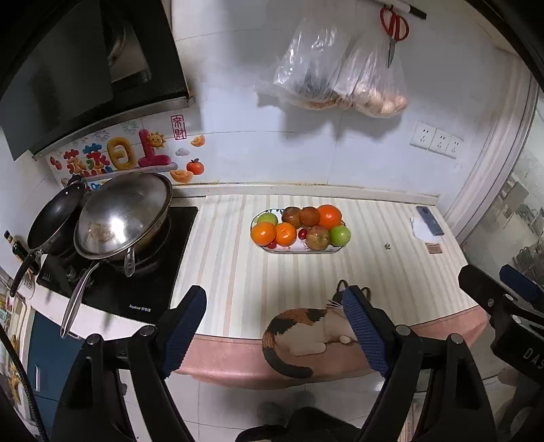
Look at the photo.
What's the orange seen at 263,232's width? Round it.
about 7 cm
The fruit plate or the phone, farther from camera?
the phone
